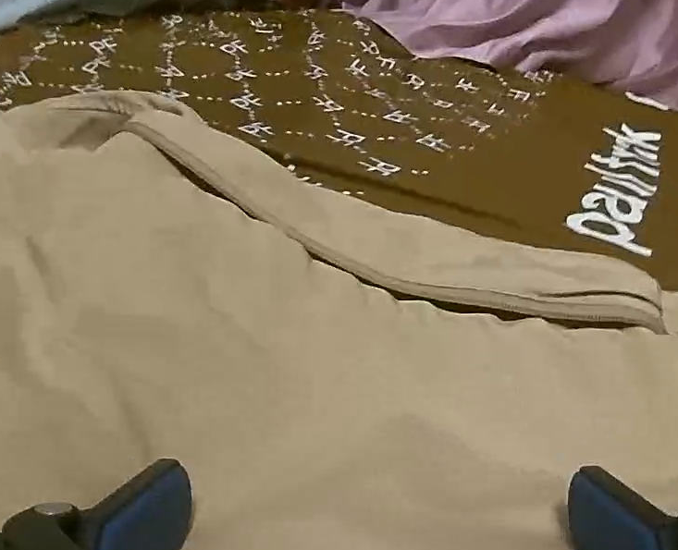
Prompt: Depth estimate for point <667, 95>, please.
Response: ~1.104 m

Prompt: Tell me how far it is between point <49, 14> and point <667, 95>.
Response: ~0.997 m

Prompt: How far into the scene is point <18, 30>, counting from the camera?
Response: ~0.715 m

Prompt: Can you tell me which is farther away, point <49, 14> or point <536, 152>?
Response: point <49, 14>

